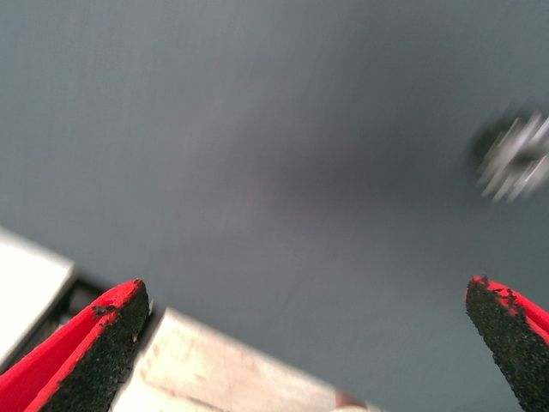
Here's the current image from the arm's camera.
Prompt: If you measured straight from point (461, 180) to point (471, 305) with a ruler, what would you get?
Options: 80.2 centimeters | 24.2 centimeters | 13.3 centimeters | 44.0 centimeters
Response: 13.3 centimeters

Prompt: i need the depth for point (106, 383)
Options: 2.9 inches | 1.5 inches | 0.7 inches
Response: 2.9 inches

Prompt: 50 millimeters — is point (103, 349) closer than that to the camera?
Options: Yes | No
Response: No

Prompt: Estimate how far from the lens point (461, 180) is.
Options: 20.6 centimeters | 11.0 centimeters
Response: 20.6 centimeters

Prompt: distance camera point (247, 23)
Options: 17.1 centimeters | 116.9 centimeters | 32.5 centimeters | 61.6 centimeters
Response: 17.1 centimeters

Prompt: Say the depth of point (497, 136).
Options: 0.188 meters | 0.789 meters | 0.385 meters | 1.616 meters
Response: 0.188 meters

